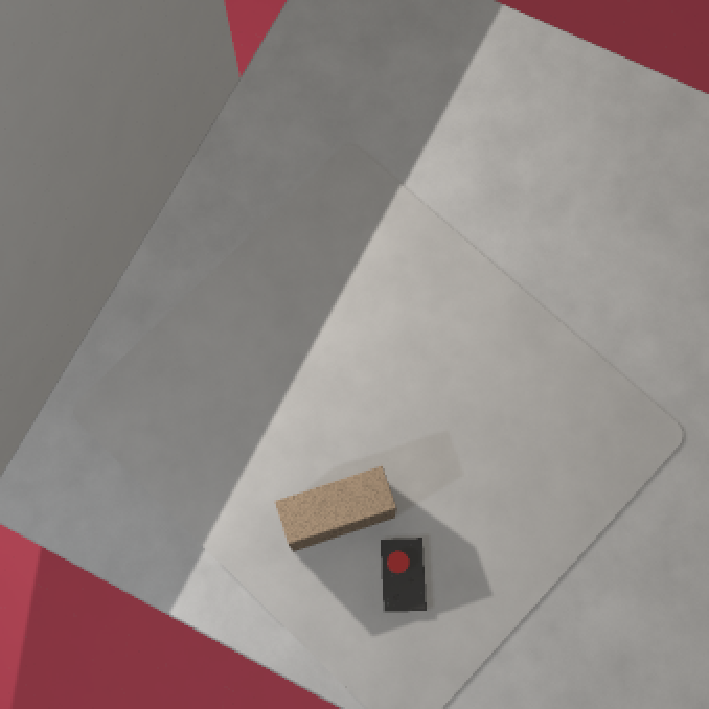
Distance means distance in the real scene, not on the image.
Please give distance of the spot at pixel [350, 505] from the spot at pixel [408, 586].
About 0.110 m
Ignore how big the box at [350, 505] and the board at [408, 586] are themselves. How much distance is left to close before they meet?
About 0.017 m
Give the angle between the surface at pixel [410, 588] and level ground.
About 1°
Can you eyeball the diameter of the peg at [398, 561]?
About 0.021 m
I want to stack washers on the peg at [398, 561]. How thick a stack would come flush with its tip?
About 0.012 m
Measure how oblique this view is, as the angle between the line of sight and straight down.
About 17°
